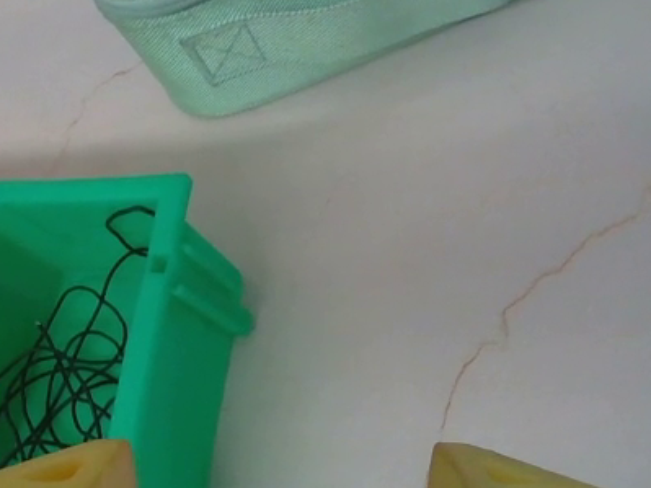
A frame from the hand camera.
Input: does the camera sit more than 40 centimetres from the spot at pixel (320,456)
(Y/N)
Output: N
Input: How long would a straight line from the spot at pixel (371,260) to the spot at pixel (446,57) be?
Output: approx 10.6 centimetres
Input: From where the camera is, is the spot at pixel (553,195) the more distant one compared to the spot at pixel (477,462)? (Y/N)
Output: Y
Input: Is the gap between the camera and the spot at pixel (115,327) smaller than 50 centimetres? (Y/N)
Output: Y
Input: Find which of the spot at pixel (224,475) and the spot at pixel (446,57) lies farther from the camera.
Output: My answer is the spot at pixel (446,57).
